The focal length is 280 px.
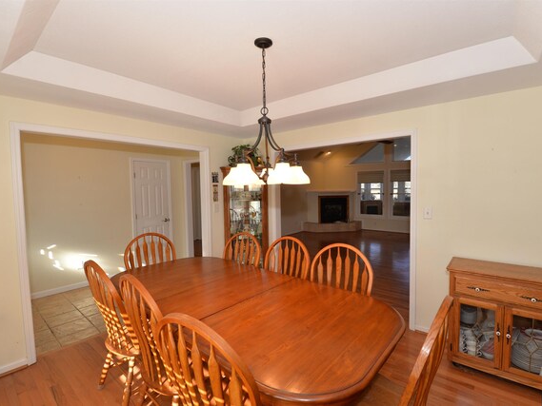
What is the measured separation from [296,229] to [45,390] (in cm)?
688

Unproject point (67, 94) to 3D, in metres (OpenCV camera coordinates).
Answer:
(-1.64, -0.87, 2.32)

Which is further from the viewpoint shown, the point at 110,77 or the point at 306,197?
the point at 306,197

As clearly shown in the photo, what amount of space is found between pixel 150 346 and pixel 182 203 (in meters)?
4.26

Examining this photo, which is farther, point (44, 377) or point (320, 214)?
point (320, 214)

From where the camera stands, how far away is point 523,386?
1911mm

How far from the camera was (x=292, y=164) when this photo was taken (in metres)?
1.76

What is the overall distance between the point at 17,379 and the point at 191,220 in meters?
3.46

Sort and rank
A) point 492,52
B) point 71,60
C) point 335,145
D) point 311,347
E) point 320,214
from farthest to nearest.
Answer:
point 320,214 → point 335,145 → point 71,60 → point 492,52 → point 311,347

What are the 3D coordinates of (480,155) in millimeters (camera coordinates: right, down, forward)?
(1835, -416, 2324)

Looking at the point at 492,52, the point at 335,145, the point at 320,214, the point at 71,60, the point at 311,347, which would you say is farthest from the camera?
the point at 320,214

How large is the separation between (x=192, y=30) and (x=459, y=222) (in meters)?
2.64

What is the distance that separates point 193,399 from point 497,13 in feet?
8.01

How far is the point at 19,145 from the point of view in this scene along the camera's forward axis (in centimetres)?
239

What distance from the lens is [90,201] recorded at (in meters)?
4.28

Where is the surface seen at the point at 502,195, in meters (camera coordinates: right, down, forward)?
(1.97, -0.06, 2.24)

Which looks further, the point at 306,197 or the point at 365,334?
the point at 306,197

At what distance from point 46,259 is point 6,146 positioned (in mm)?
2233

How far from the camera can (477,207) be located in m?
2.36

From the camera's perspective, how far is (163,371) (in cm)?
148

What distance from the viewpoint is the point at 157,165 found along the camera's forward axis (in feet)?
16.6

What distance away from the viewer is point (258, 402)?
894 mm

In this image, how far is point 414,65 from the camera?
83.5 inches
